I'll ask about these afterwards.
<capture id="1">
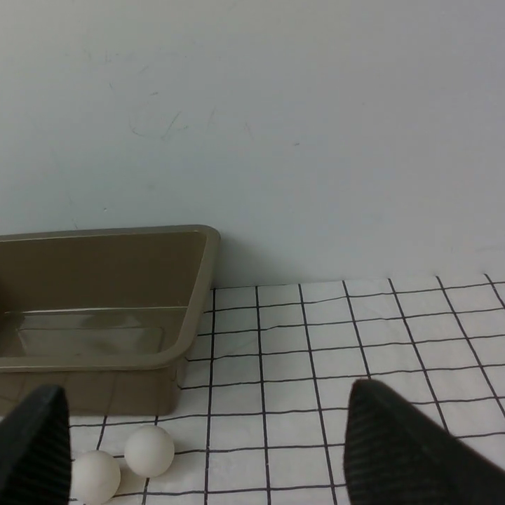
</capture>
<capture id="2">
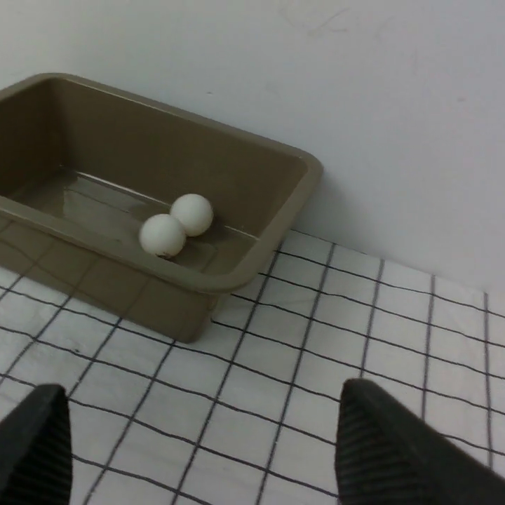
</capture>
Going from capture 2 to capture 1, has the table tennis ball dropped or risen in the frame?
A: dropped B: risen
A
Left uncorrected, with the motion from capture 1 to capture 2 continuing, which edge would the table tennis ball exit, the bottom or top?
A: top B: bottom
A
